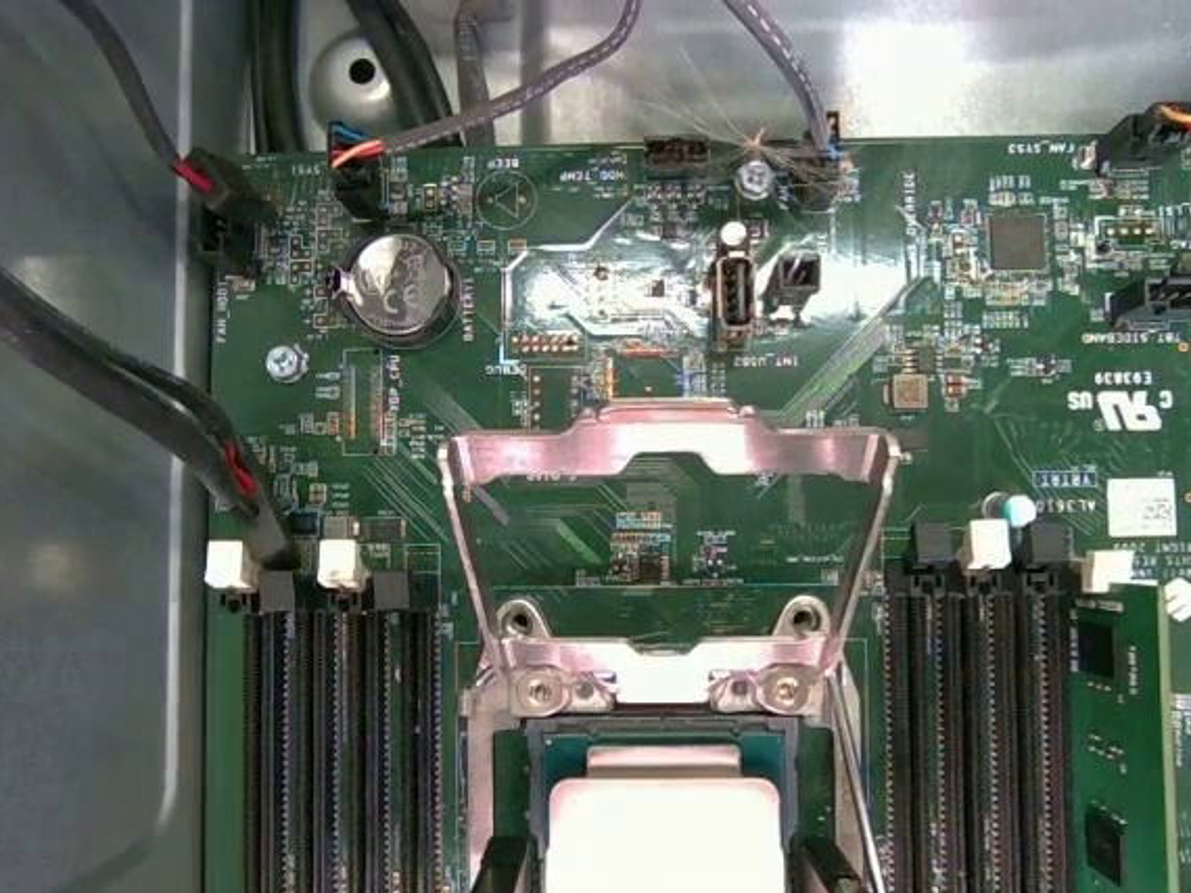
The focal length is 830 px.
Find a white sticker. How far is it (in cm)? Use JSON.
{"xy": [1137, 507], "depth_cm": 16.0}
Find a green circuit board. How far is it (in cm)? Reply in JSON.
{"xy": [1003, 419], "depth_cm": 16.2}
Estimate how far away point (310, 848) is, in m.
0.159
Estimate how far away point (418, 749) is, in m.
0.159
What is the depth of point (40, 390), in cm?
12.4
